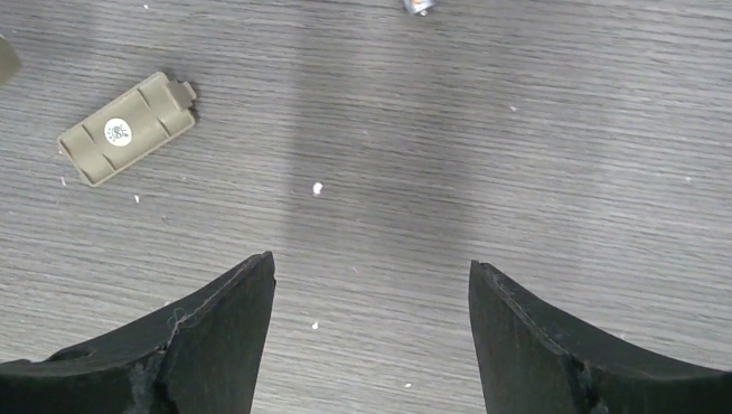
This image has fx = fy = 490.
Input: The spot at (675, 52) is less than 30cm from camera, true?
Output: Yes
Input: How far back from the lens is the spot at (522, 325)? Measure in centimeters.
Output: 9.3cm
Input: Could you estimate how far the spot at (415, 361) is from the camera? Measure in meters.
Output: 0.211m
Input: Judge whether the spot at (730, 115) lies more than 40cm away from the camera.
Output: No
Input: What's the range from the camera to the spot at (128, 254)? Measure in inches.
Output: 8.6in
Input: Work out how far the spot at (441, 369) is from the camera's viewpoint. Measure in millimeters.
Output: 210mm
